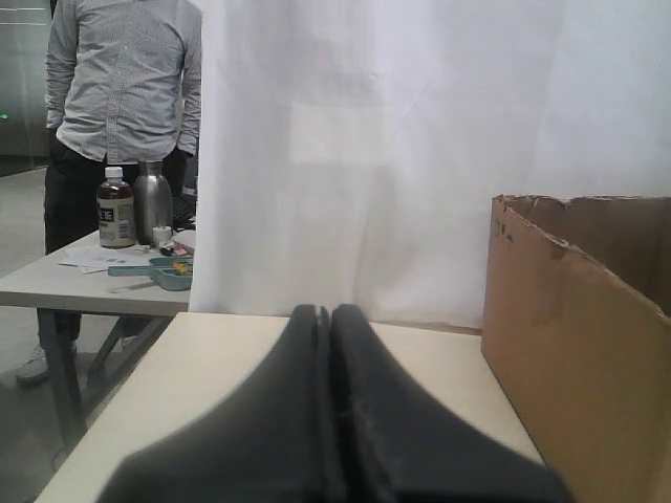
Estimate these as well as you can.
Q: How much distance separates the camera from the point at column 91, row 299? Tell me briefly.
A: Looks like 941 mm.
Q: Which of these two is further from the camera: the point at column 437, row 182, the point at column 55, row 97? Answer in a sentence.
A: The point at column 55, row 97 is more distant.
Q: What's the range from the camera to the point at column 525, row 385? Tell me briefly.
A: Approximately 507 mm.
